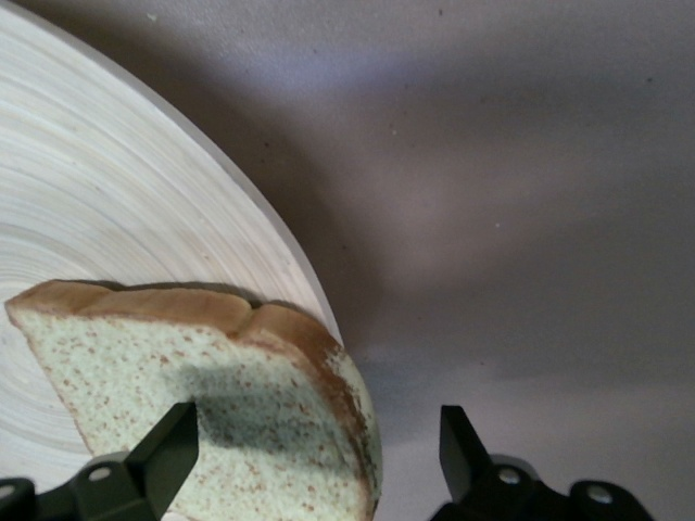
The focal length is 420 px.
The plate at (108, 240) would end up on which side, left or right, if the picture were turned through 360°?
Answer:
left
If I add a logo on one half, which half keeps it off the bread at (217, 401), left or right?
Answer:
right
